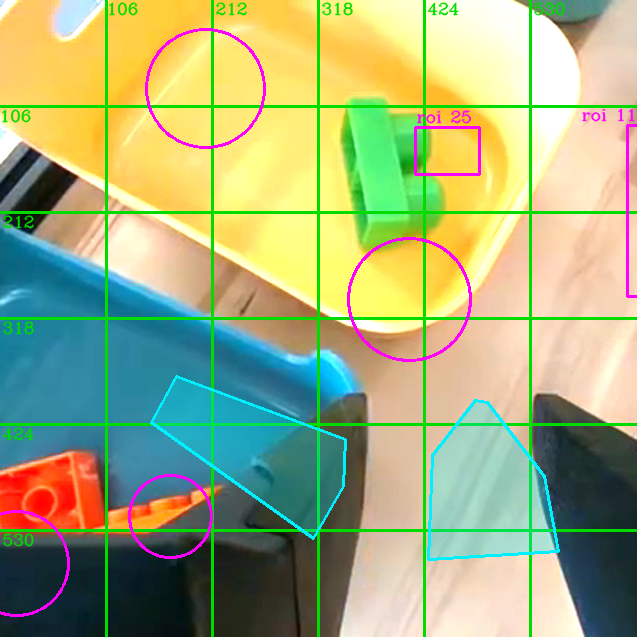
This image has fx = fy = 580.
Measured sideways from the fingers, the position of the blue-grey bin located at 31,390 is 176 millimeters left.
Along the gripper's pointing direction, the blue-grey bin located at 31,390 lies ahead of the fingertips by 128 millimeters.
